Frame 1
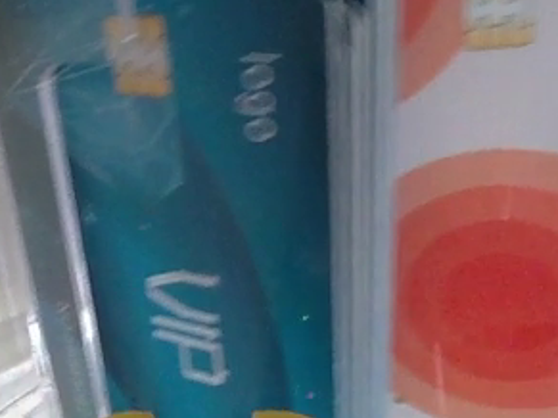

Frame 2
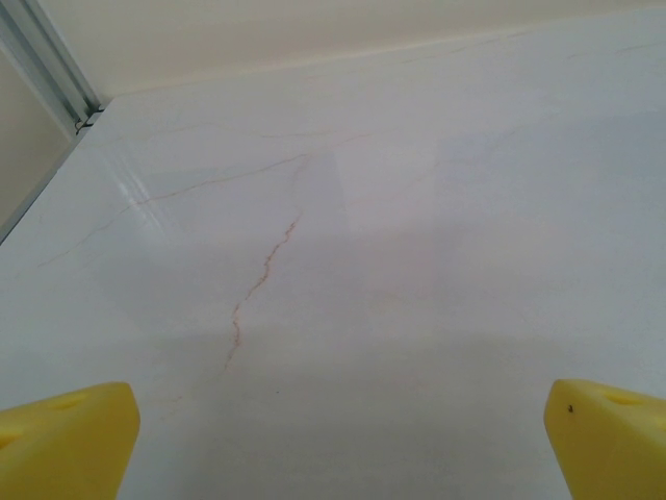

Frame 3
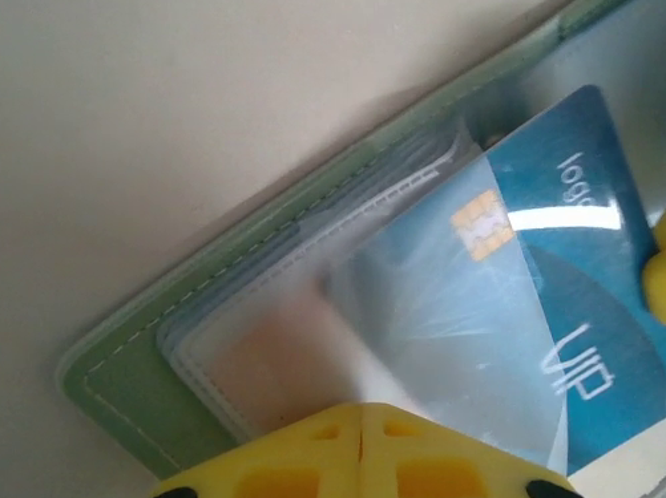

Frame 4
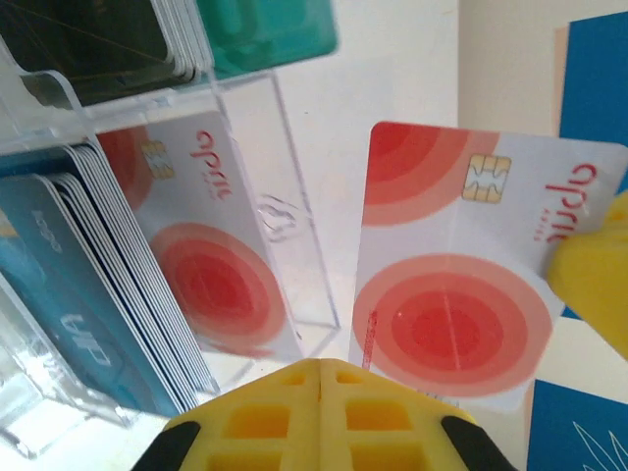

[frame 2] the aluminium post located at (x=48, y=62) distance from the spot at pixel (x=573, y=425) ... 52.8 cm
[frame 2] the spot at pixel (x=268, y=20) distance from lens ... 40.1 cm
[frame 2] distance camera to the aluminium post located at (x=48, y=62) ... 41.5 cm
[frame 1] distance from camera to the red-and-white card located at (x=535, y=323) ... 12.4 cm
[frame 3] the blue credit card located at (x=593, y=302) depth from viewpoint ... 9.8 cm
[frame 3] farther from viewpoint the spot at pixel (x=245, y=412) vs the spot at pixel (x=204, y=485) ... the spot at pixel (x=245, y=412)
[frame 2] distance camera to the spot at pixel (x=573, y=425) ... 8.4 cm
